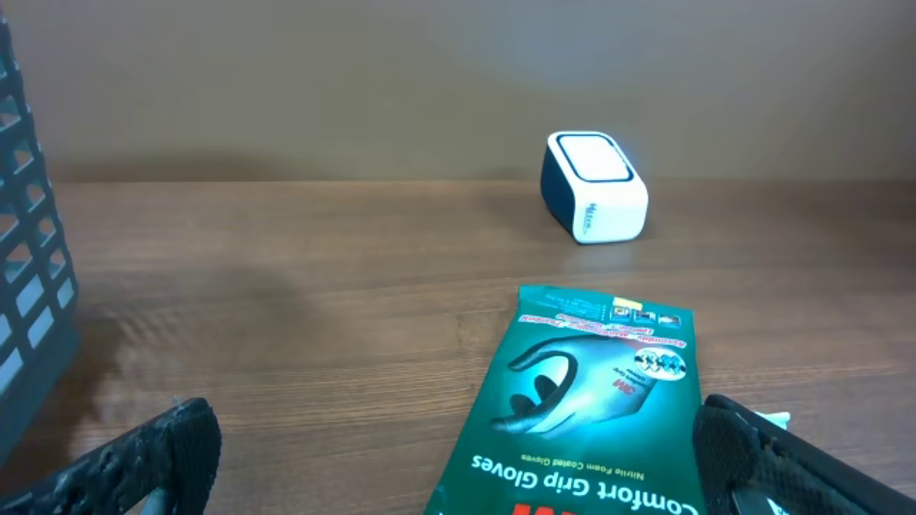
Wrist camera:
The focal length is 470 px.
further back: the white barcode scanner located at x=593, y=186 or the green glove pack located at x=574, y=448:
white barcode scanner
